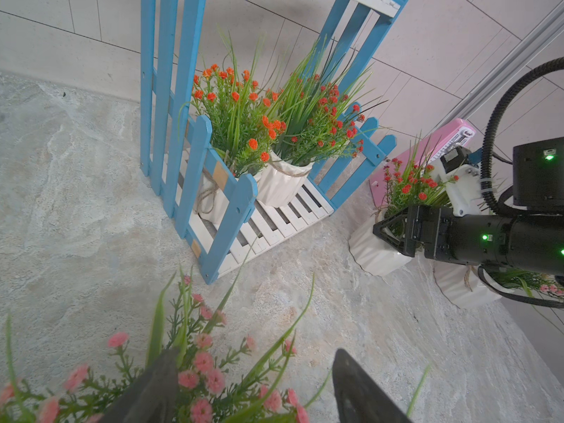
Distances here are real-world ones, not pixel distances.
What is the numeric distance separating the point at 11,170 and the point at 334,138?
1.344ft

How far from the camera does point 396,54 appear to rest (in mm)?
543

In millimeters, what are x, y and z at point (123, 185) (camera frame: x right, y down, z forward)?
(-225, -35, 314)

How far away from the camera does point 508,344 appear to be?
1.581 feet

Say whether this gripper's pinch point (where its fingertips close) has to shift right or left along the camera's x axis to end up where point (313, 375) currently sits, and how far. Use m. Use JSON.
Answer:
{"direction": "right", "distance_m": 0.047}

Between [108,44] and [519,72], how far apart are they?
2.874 feet

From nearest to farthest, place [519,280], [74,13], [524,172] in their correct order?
[524,172] → [74,13] → [519,280]

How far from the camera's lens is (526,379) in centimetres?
44.9

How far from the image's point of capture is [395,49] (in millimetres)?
534

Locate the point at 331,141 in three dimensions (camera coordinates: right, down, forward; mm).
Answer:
(64, -86, 329)

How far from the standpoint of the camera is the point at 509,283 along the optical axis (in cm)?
42.7

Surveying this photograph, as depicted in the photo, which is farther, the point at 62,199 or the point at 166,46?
the point at 62,199

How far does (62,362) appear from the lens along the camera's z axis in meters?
0.188

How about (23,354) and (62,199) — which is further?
(62,199)

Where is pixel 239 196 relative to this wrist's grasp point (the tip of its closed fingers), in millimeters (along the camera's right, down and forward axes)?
(-28, -66, 111)

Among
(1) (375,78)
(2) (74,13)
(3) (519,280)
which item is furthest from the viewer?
(1) (375,78)

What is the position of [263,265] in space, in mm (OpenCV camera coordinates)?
(-29, 75, 341)

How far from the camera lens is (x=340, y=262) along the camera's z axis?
413 mm

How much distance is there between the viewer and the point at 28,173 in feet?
0.872

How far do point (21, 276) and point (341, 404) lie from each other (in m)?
0.309

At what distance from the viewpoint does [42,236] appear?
0.236m

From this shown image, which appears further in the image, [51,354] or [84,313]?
[84,313]

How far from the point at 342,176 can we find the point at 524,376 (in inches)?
18.24

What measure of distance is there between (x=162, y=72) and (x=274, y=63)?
308 millimetres

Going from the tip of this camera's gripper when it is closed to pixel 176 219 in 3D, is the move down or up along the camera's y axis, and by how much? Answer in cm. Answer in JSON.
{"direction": "up", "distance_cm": 4.3}

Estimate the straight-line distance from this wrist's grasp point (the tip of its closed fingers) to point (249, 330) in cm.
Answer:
20.6

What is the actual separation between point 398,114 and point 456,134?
0.219 meters
